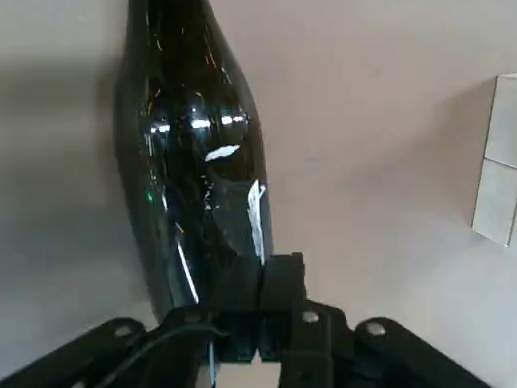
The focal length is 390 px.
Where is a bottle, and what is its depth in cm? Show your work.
Location: (189, 147)
Opposite edges: (114, 119), (248, 90)
Size in the image = sqrt((248 - 114)^2 + (119 - 90)^2) = 137 px
Physical size ≈ 7.3 cm
Distance from the camera = focal length * physical size / size in the image = 390 * 7.3 / 137 = 20.8 cm
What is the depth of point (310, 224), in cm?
35.5
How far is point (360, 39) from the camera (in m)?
0.322
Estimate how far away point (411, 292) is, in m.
0.471
